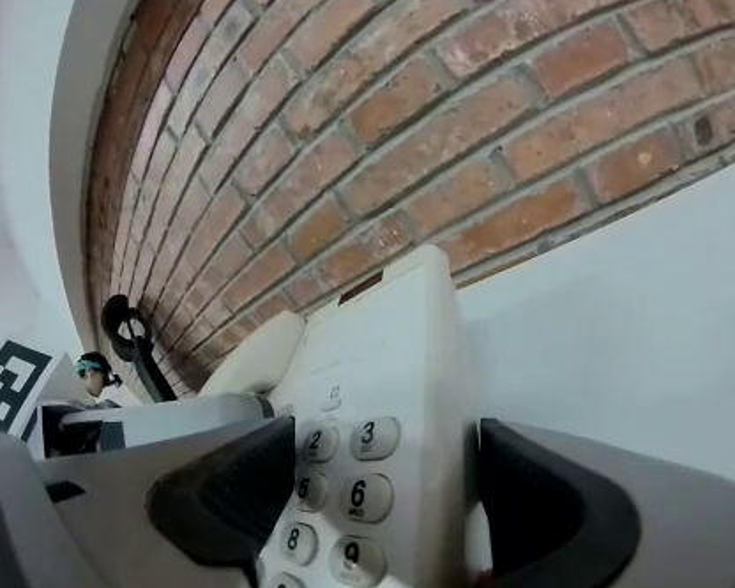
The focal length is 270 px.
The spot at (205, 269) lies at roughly 0.503 m from the camera.
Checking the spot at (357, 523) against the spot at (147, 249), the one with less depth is the spot at (357, 523).
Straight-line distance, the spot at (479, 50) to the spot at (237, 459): 0.332 m.
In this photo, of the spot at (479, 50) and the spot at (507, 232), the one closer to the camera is the spot at (479, 50).
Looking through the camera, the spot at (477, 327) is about 0.265 m away.
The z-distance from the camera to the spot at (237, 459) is 0.061 m.
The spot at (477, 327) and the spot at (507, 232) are 0.111 m apart.
